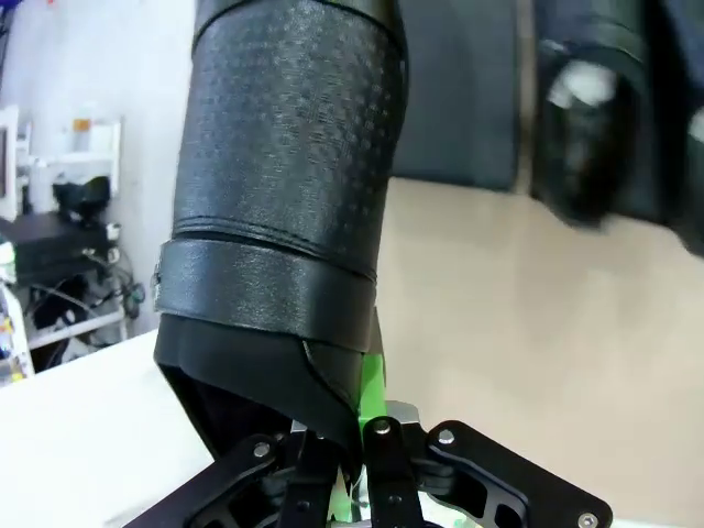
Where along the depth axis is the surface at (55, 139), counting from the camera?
254.7cm.

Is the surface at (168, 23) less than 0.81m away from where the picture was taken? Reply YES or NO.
NO

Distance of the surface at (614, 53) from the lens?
Around 17.6cm.

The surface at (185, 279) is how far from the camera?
9.0cm, roughly.

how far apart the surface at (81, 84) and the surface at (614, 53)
~324.8cm

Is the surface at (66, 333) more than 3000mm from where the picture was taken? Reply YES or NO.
NO

